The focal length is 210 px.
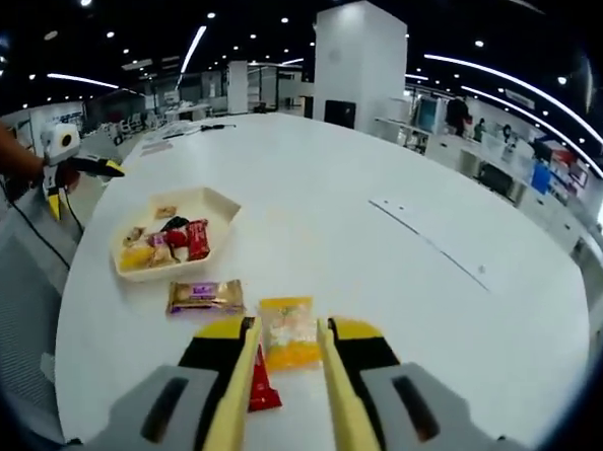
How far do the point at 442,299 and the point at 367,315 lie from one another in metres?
0.109

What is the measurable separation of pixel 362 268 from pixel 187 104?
611.5 centimetres

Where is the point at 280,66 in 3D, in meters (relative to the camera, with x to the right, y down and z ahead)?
(-0.563, -4.848, 5.156)

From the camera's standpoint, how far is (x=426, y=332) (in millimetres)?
181

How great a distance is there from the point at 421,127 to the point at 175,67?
6691mm

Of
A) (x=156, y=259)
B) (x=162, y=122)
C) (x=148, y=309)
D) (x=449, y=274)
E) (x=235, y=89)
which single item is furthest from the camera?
(x=235, y=89)

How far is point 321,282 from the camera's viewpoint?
0.241 meters

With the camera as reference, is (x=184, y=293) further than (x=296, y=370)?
Yes

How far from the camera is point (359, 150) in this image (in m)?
0.745

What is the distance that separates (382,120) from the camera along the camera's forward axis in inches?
89.04

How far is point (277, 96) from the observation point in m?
5.401

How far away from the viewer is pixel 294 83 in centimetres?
544.8

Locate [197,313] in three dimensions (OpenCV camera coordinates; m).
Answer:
(-0.108, 0.093, 0.191)

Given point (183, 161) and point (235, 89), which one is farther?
point (235, 89)

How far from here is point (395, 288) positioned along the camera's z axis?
0.236 metres

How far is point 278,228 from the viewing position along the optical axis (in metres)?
0.322

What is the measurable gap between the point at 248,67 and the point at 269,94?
1184 mm

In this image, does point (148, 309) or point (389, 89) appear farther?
point (389, 89)

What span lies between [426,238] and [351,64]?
2.937 metres

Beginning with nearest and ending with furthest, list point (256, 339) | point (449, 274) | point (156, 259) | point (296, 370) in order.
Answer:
point (256, 339) → point (296, 370) → point (156, 259) → point (449, 274)

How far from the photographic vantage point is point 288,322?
17.7 centimetres

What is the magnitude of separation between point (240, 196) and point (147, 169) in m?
0.410

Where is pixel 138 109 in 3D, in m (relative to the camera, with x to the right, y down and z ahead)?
(-4.862, -3.536, 4.329)
